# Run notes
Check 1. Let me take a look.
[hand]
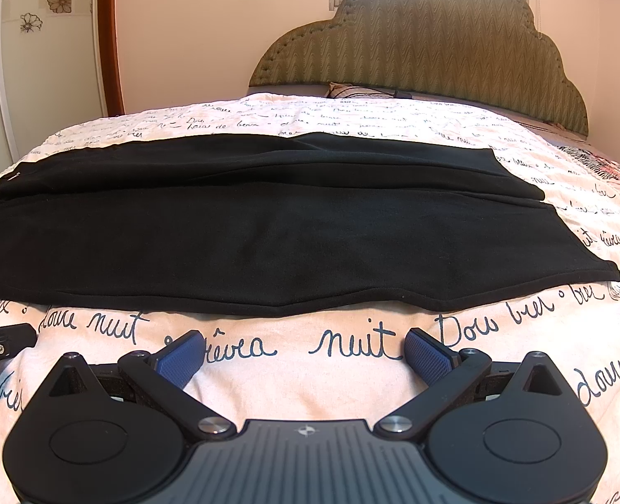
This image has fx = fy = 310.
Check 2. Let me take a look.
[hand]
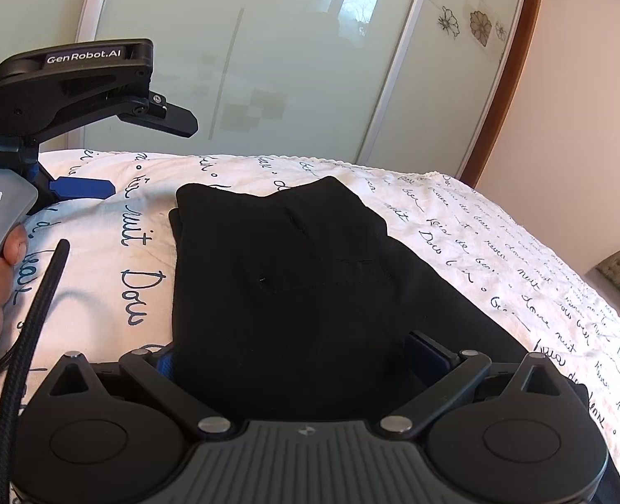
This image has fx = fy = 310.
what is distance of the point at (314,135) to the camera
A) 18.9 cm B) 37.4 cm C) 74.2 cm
C

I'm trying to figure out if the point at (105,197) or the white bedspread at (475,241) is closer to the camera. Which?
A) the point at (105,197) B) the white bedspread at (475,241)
A

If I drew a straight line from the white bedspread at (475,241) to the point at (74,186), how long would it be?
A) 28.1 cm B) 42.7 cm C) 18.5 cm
B

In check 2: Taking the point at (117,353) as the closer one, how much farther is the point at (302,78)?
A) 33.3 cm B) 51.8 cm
B

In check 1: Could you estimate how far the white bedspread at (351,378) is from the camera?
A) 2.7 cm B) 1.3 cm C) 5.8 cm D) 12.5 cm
D

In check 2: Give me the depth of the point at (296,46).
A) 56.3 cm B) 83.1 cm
A

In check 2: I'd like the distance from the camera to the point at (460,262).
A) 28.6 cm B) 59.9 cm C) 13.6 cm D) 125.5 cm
A

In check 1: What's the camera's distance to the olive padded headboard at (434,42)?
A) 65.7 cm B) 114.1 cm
B

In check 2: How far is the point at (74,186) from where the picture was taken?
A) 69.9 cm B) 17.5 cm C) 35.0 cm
B

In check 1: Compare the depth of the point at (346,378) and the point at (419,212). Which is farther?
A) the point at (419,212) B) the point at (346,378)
A

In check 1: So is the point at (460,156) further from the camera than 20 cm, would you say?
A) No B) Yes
B

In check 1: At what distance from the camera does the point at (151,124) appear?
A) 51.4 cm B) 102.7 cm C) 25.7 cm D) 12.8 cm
A

